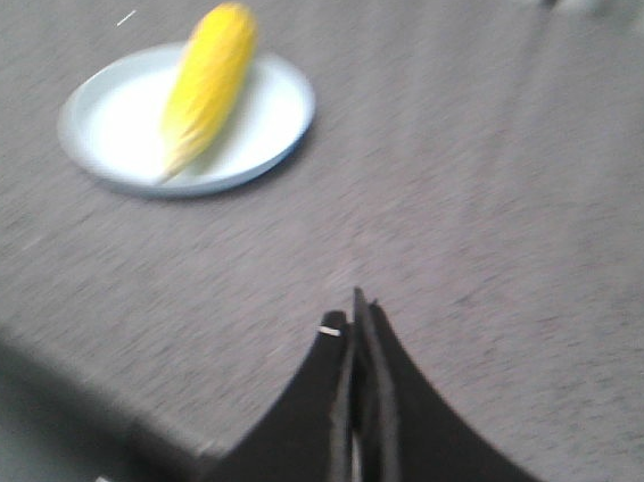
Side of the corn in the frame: left.
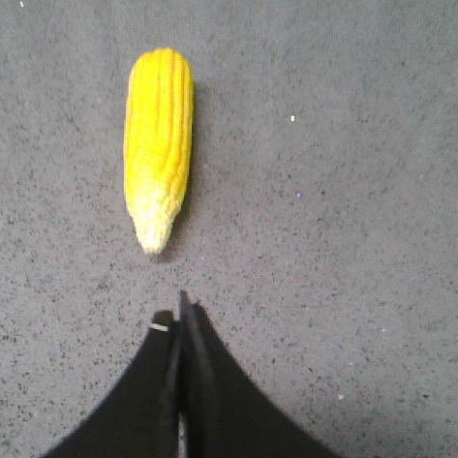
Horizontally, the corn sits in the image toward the left.
